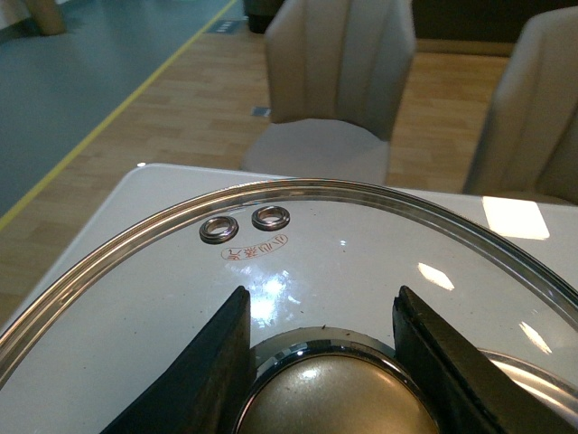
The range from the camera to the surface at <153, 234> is 163 mm.
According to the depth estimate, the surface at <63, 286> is 143 mm from the camera.
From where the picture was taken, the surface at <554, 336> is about 136 mm away.
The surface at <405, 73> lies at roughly 1084 mm from the camera.
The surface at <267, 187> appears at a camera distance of 176 mm.
